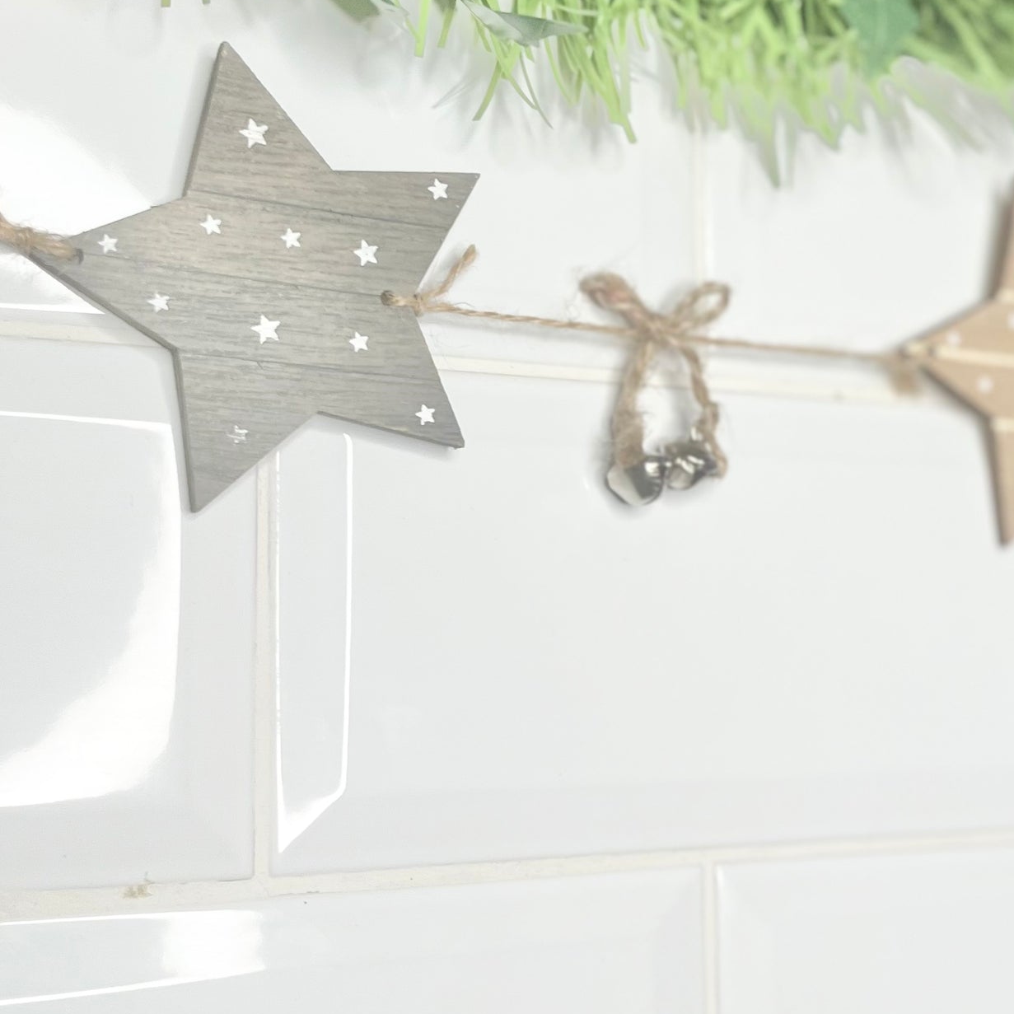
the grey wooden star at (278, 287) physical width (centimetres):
7.5
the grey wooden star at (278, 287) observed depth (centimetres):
49.7
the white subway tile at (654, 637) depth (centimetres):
54.0
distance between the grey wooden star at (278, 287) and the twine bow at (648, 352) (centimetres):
7.9
